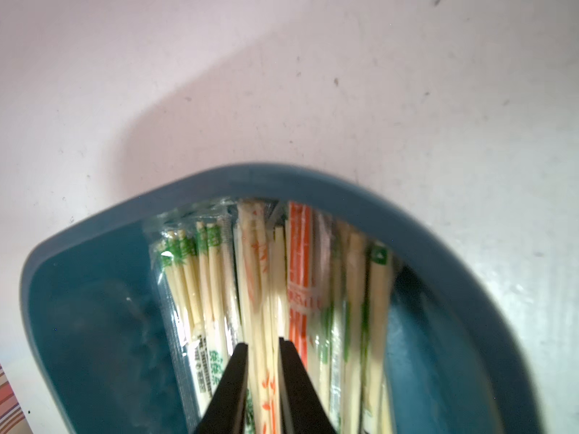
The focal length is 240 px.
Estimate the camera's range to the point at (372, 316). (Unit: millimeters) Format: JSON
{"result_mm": 101}

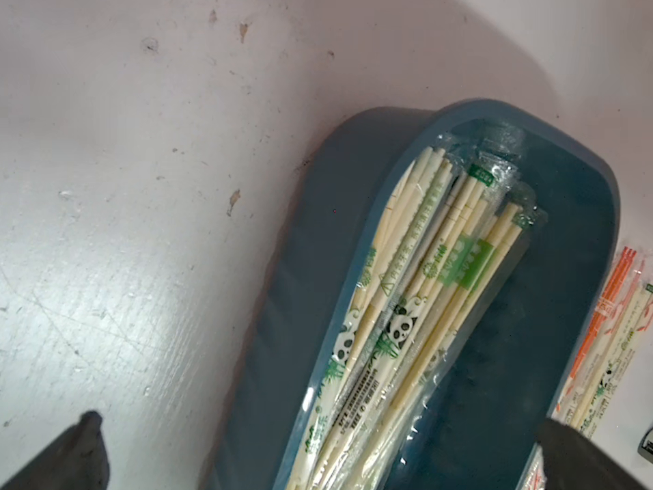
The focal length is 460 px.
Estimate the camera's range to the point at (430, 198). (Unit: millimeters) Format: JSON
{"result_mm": 231}

